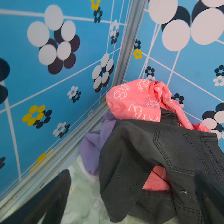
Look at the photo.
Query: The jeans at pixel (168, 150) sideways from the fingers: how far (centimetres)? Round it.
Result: 9 cm to the right.
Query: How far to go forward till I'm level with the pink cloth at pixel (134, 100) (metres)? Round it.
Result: 0.29 m.
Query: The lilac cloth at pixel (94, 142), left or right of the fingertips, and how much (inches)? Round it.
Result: 4 in to the left.
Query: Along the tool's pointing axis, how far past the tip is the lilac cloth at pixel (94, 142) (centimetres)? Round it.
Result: 22 cm.
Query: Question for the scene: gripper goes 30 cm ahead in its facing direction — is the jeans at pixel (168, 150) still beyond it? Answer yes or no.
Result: No.
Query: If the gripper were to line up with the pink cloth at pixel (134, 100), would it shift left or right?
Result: Right.
